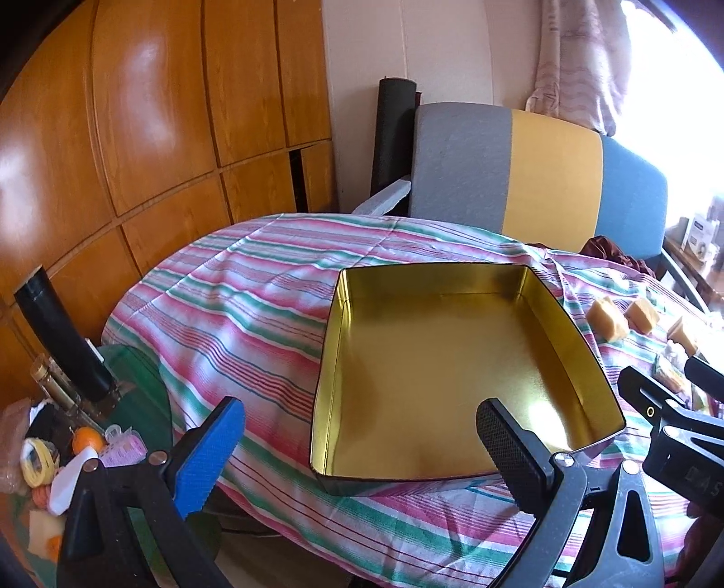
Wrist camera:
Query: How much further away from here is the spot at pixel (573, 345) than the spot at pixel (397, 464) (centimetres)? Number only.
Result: 3.4
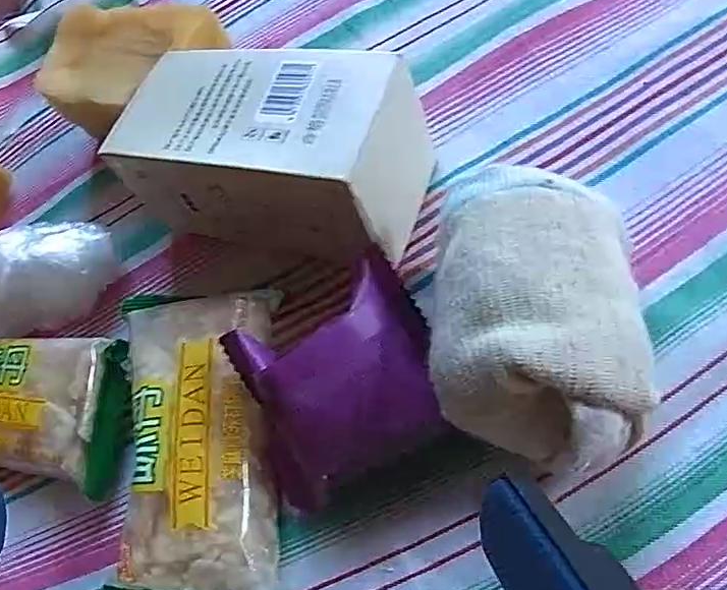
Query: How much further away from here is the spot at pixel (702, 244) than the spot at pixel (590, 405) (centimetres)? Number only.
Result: 4.5
